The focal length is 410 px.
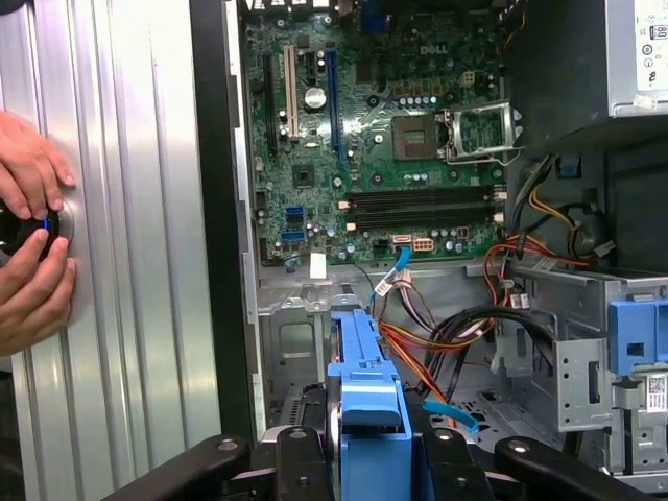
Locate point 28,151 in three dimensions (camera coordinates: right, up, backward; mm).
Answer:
(-285, 97, -382)

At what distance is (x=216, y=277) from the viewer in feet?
0.817

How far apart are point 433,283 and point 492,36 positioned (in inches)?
9.68

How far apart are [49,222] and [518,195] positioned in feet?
1.497

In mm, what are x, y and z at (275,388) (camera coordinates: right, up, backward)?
(-60, -136, -422)

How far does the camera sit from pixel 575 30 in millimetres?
289

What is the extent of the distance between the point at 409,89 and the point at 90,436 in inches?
18.91

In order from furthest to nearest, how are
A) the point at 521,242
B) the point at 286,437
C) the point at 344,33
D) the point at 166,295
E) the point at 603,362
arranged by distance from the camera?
1. the point at 166,295
2. the point at 344,33
3. the point at 521,242
4. the point at 603,362
5. the point at 286,437

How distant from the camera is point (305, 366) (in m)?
0.425

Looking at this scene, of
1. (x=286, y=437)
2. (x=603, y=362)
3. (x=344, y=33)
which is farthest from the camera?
(x=344, y=33)

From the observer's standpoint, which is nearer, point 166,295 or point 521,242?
point 521,242

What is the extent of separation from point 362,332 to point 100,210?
1.128ft

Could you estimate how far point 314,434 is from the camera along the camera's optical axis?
110 mm

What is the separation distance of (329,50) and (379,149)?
10.5 cm

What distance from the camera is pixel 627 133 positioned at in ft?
1.037

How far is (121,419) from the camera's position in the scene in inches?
16.78

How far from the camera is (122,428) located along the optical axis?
0.427 metres

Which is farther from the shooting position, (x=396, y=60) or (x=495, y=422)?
(x=396, y=60)

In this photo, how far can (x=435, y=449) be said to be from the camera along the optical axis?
10.3 centimetres

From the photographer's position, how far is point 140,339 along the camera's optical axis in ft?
1.389

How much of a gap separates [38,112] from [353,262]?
0.350 m

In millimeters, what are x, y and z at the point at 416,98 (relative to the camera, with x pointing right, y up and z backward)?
(79, 149, -390)

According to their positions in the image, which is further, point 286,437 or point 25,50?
point 25,50
